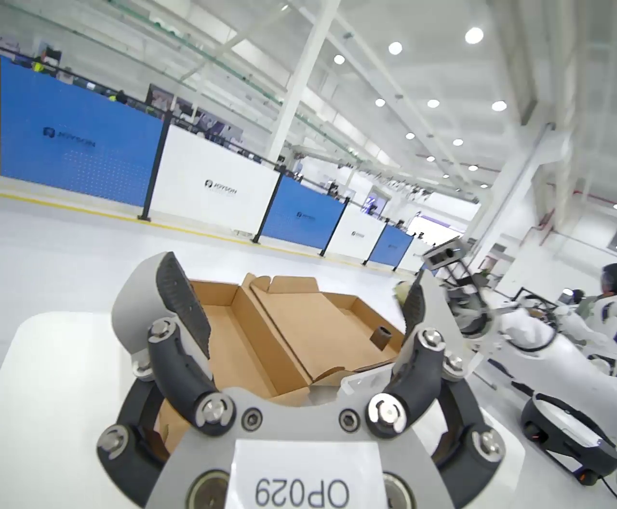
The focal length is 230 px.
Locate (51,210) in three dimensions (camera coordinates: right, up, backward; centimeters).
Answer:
(-214.9, 43.0, -185.0)

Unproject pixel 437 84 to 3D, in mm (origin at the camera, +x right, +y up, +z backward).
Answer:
(2926, 3757, -4667)

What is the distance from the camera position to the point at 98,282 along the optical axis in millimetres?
1410

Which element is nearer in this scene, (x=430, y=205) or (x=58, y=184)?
(x=58, y=184)

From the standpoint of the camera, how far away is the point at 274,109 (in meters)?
4.566

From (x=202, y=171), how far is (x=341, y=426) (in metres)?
3.050

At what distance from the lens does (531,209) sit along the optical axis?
6467 mm

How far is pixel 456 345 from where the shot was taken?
8.6 centimetres

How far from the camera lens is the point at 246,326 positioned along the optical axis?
1.734 feet

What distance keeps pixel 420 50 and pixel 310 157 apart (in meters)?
3.037

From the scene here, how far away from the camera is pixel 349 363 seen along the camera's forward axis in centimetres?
50.1

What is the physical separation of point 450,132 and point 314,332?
773.6 centimetres

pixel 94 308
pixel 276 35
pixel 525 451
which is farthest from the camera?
pixel 276 35

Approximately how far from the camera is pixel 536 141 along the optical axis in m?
4.598

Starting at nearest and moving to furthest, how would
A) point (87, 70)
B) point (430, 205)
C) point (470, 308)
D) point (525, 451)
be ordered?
point (470, 308)
point (525, 451)
point (87, 70)
point (430, 205)

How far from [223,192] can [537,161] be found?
656.6 cm

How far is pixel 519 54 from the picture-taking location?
3452 millimetres

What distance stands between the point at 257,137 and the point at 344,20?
239.8 cm

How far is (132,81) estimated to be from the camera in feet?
10.878

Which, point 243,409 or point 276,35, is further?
point 276,35

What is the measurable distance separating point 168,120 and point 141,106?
250 millimetres

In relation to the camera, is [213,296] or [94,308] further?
[94,308]

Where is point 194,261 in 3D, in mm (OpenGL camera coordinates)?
(-996, -10, -2172)
